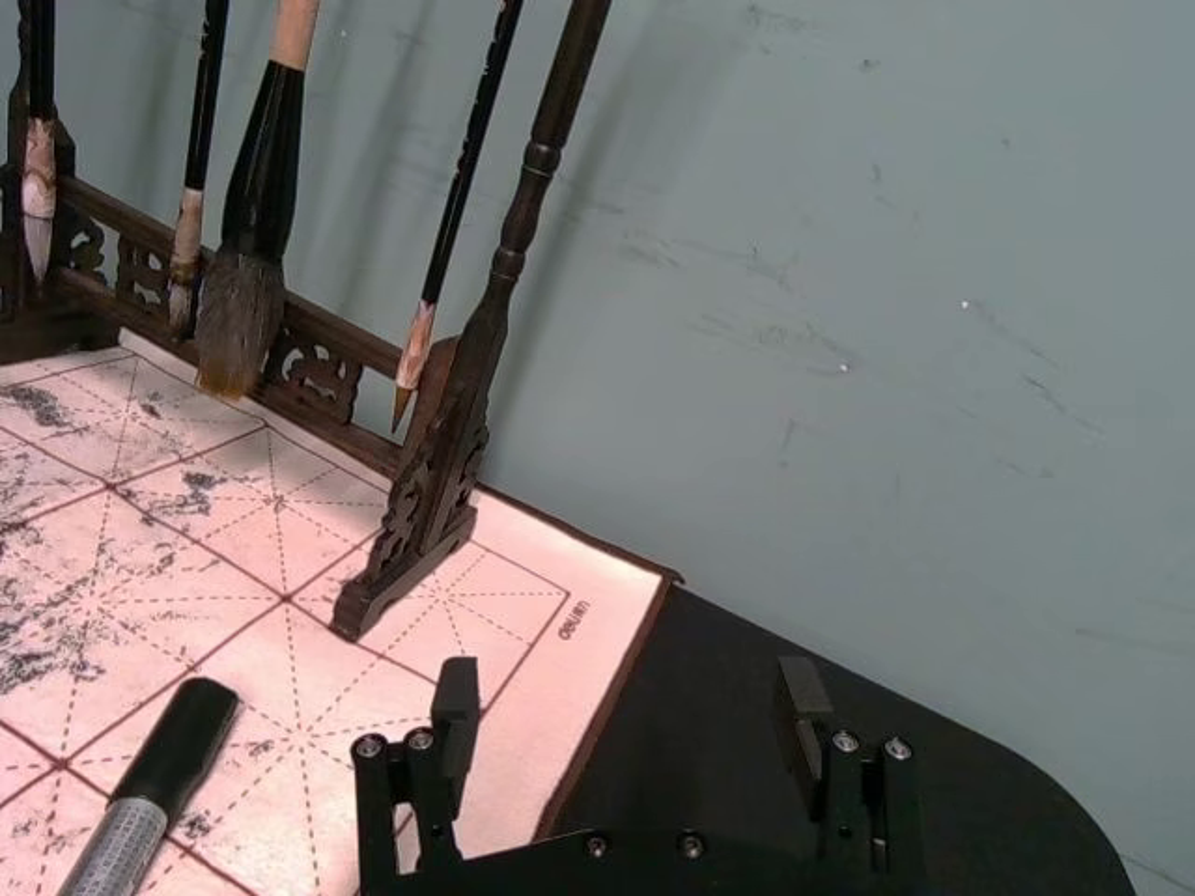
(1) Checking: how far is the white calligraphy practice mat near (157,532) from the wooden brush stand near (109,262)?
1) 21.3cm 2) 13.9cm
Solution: 1) 21.3cm
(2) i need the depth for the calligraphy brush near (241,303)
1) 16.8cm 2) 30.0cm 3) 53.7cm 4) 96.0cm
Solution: 2) 30.0cm
